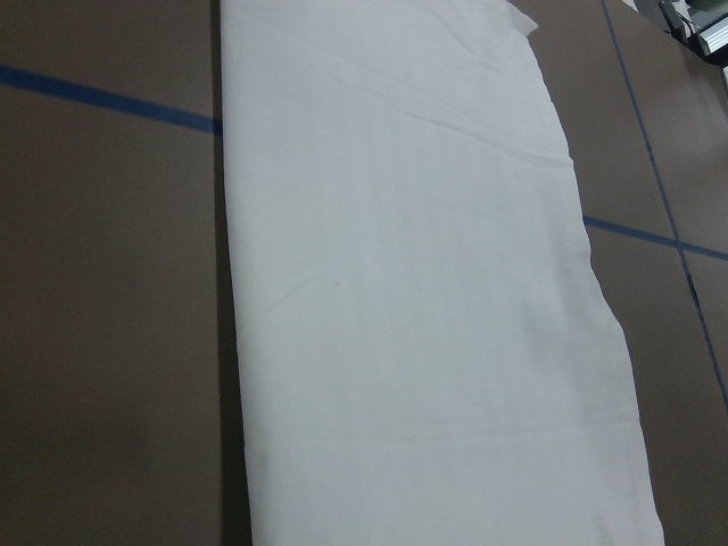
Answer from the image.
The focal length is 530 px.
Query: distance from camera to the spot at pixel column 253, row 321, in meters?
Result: 0.259 m
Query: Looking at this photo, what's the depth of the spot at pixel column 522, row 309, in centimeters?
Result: 38.9 cm
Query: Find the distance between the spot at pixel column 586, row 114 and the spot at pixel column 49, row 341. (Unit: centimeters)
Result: 55.2 cm
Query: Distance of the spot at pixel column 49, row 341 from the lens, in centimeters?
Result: 20.8 cm
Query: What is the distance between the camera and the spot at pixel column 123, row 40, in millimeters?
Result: 272 mm
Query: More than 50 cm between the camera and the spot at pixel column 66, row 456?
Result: no
